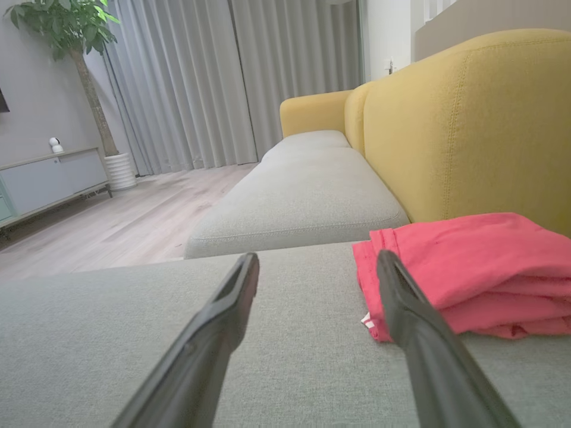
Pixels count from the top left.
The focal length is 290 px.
Query: What's the range from the camera to pixel (x=112, y=100) in m?
Result: 3.87 metres
Query: What's the camera's distance to pixel (x=8, y=235) in m?
Result: 2.25 metres
Query: farther from camera: pixel (x=185, y=76) or pixel (x=539, y=84)?
Result: pixel (x=185, y=76)
Query: Need to know the nearer one: pixel (x=350, y=321) or pixel (x=267, y=130).
Result: pixel (x=350, y=321)
Query: How far does pixel (x=56, y=318) lie from the point of view of this shot in m?
Result: 0.38 metres
Query: Let me check the distance from pixel (x=112, y=100) to pixel (x=350, y=321). (in m)
Result: 4.46 metres
Query: How far are pixel (x=539, y=84) and pixel (x=56, y=318) from each other in m?
Result: 0.80 metres
